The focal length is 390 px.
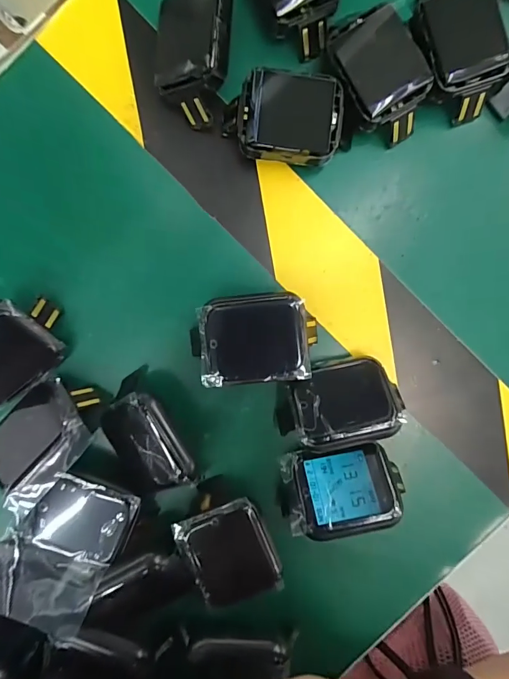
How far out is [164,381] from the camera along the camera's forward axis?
0.581ft

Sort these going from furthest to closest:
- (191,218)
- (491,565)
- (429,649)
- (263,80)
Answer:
(491,565)
(429,649)
(191,218)
(263,80)

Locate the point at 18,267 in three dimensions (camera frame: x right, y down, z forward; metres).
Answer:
(-0.104, -0.032, 0.174)

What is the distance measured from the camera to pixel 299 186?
173 millimetres

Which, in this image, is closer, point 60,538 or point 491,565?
point 60,538

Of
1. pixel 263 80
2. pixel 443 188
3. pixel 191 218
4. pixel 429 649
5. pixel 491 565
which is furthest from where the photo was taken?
pixel 491 565

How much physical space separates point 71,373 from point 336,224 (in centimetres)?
13.4

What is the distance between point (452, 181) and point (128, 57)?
0.160 metres

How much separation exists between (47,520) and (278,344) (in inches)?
4.66

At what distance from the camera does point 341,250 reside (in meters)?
0.176

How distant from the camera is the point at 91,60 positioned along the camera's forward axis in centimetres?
16.5

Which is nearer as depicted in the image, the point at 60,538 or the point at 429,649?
the point at 60,538

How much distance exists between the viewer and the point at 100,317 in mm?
178

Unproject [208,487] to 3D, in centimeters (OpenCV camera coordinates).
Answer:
(-2.1, 6.8, 18.2)

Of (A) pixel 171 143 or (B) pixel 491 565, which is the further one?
(B) pixel 491 565

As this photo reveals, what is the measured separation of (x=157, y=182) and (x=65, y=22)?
0.074 meters

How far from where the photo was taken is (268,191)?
0.173 metres

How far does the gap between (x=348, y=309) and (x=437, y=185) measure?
0.083m

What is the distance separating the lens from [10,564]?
15.5cm

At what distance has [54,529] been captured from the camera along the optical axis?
0.531 feet

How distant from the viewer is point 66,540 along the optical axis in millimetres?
163

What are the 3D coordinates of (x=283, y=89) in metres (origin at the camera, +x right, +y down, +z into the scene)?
(0.011, -0.097, 0.154)

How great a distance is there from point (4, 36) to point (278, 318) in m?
0.161
